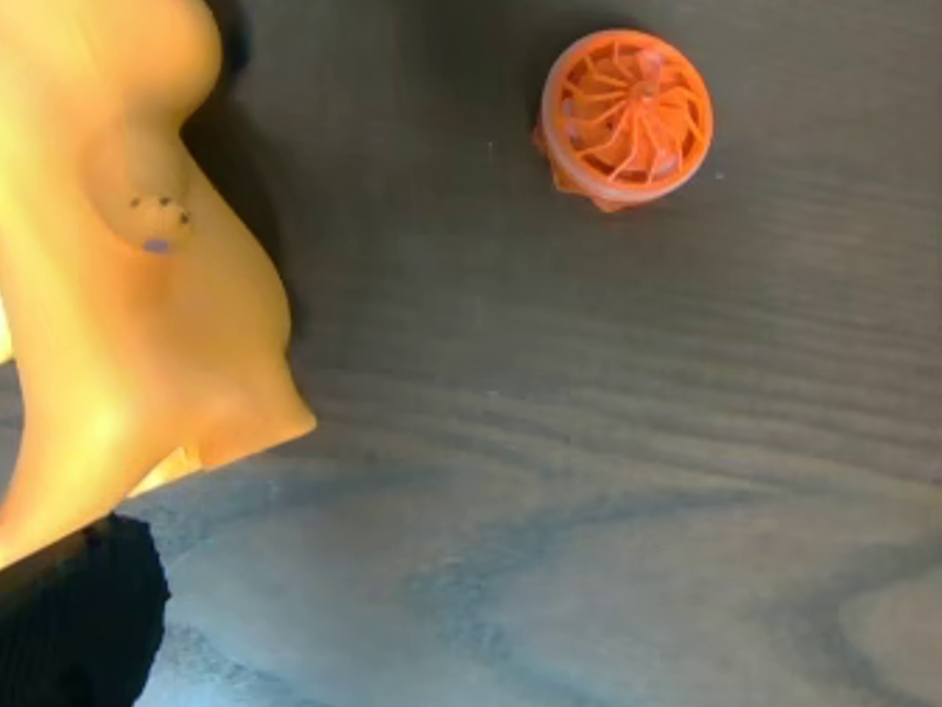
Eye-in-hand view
<question>Quick one: fingertip distance to the orange toy seen at x=51, y=62 in mm? Use a full sentence.</question>
<answer>The distance separating the orange toy seen at x=51, y=62 from the fingertips is 169 millimetres.</answer>
